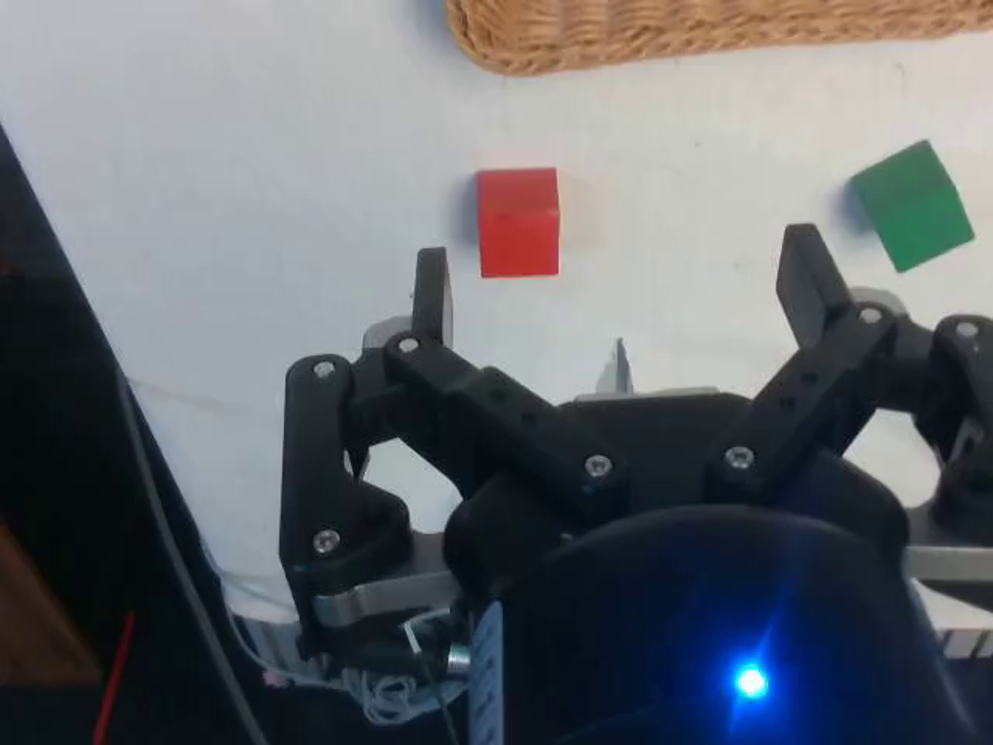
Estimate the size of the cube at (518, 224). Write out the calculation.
Physical size ~ 6.7 cm
Opposite edges: (516, 169), (521, 274)
Size in pixels = sqrt((521 - 516)**2 + (274 - 169)**2) = 105 px
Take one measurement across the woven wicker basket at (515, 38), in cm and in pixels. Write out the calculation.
Physical size ~ 24.2 cm
Opposite edges: (456, 37), (913, 37)
Size in pixels = 913 - 456 = 457 px
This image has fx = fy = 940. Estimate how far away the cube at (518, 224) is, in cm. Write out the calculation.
Depth = focal length * physical size / size in pixels = 940 * 6.7 / 105 = 60.0 cm
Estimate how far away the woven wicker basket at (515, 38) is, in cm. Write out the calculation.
Depth = focal length * physical size / size in pixels = 940 * 24.2 / 457 = 49.8 cm
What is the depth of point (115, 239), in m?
0.639
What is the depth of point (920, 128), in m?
0.584
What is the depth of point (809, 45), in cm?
54.6
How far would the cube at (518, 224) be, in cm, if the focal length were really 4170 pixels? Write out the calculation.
Depth = focal length * physical size / size in pixels = 4170 * 6.7 / 105 = 266.1 cm
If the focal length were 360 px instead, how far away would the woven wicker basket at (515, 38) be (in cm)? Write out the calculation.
Depth = focal length * physical size / size in pixels = 360 * 24.2 / 457 = 19.1 cm
